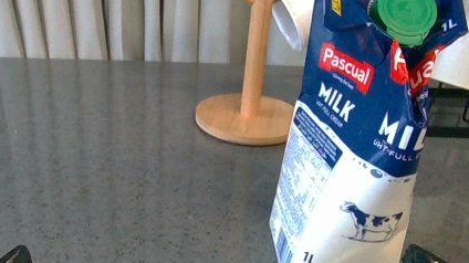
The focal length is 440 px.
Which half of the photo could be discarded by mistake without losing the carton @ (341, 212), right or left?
Left
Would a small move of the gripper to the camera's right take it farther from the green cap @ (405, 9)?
No
